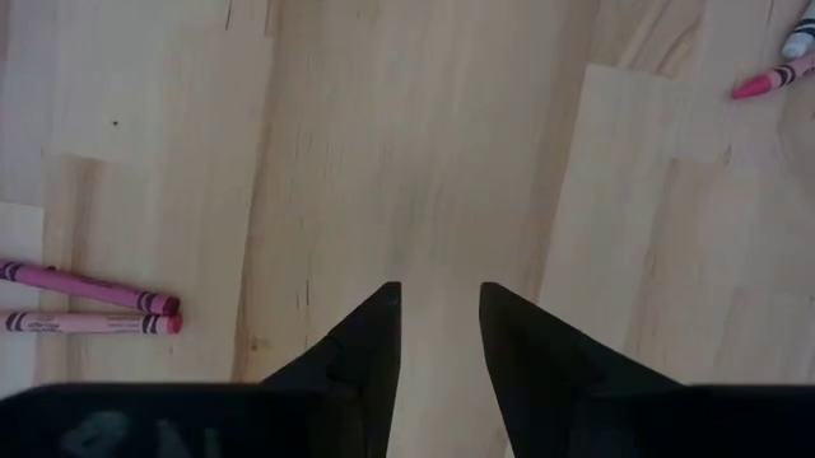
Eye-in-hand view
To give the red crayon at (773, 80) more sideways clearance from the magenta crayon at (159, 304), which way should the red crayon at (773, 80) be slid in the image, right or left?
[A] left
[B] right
[B]
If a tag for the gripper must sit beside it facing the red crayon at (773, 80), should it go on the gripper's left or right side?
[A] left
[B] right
[B]
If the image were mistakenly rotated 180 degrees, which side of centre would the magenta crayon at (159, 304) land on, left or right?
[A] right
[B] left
[A]
